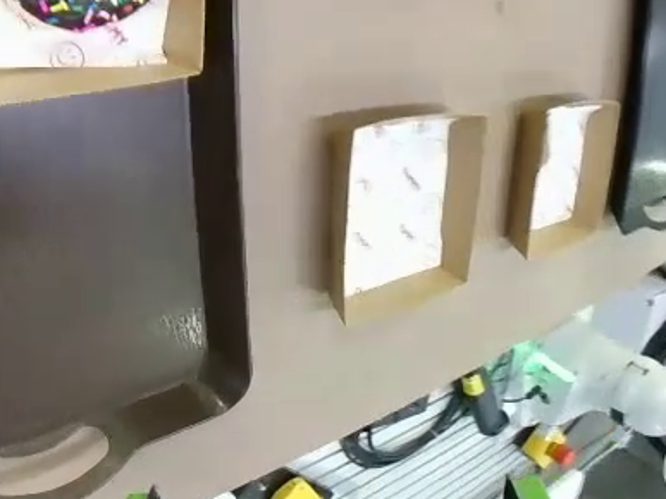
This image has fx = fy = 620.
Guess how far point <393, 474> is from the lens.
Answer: about 868 mm
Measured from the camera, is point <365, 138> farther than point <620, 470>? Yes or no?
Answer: no
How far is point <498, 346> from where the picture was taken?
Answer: about 649 mm
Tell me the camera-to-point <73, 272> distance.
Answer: about 331 mm
